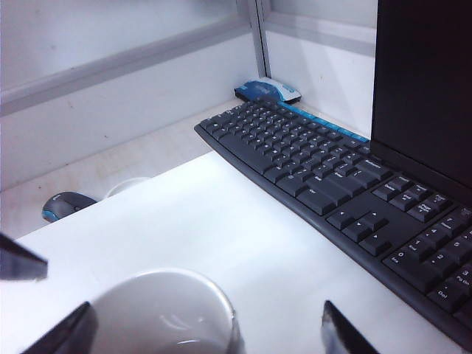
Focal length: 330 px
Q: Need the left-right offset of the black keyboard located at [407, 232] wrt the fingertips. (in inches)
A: 5.7 inches to the right
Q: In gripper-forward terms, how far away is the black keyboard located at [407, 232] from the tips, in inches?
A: 6.1 inches
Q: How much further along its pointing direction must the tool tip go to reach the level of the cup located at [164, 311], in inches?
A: 2.1 inches
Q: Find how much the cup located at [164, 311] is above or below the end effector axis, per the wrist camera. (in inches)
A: 3.0 inches down
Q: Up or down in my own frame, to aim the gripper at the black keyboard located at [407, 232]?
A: down
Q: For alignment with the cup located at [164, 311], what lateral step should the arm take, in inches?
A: 1.3 inches to the left
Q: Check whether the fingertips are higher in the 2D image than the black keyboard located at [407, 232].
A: no
